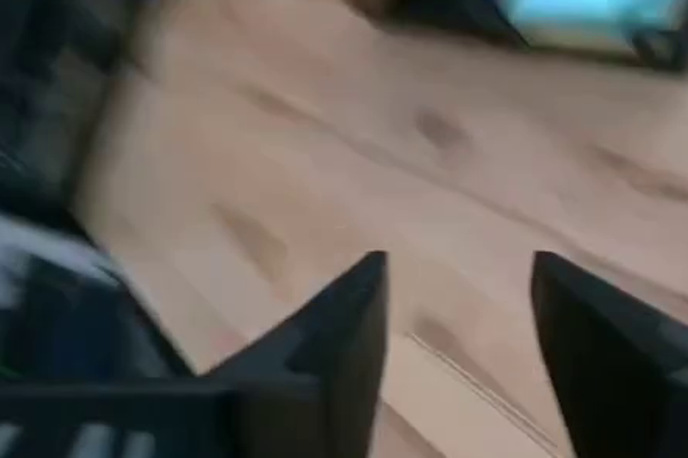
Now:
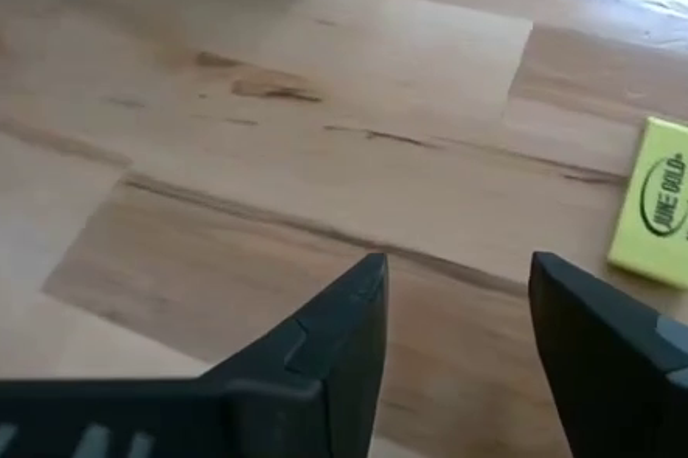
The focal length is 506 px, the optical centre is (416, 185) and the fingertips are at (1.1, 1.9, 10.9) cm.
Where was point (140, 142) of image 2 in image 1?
[578, 226]
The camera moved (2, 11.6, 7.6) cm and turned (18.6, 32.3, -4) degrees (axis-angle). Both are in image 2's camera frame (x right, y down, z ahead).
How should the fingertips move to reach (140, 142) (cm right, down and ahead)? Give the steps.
Same point in image 1: (578, 226)
Lens distortion: small
Corrected for the turn = (578, 226) rotated by (-18.6, -32.3, 4) degrees = (274, 406)
Shift in y = 406 - 142 = 264 px
Pixels from centre = 406 - 185 = 221 px
Depth = (focal length · move down - pixels from centre · move ahead) / shift = (506 · 11.6 - 221 · 7.6) / 264 = (5869.6 - 1679.6) / 264 = 4190 / 264 = 15.9 cm
Right of the camera = (x - centre x) · depth / focal length = (140 - 416) · 15.9 / 506 = -8.7 cm
Down from the camera = (y - centre y) · depth / focal length = (142 - 185) · 15.9 / 506 = -1.4 cm
Offset = (right, down, depth) - fingertips = (-8.7, -1.4, 15.9) - (1.1, 1.9, 10.9) = (-9.8, -3.3, 5.0) cm
Between the fingers? no
